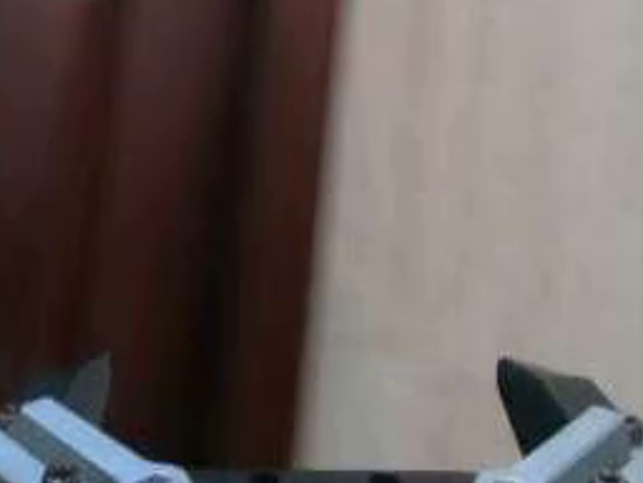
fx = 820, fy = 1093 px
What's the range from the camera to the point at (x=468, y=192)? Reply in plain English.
Relative to the camera, the point at (x=468, y=192) sits at a depth of 30.0 in.
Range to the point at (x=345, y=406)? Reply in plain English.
The point at (x=345, y=406) has a depth from the camera of 27.8 in.
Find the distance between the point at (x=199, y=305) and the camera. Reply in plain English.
Measured from the camera, the point at (x=199, y=305) is 30.8 in away.
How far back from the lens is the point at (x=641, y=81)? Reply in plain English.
In this image, the depth of the point at (x=641, y=81) is roughly 33.3 in.
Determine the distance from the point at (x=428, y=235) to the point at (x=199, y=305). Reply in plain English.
Measured in 3D, the distance from the point at (x=428, y=235) to the point at (x=199, y=305) is 8.7 in.
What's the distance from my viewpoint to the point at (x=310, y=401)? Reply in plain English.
In camera coordinates, the point at (x=310, y=401) has a depth of 27.6 in.
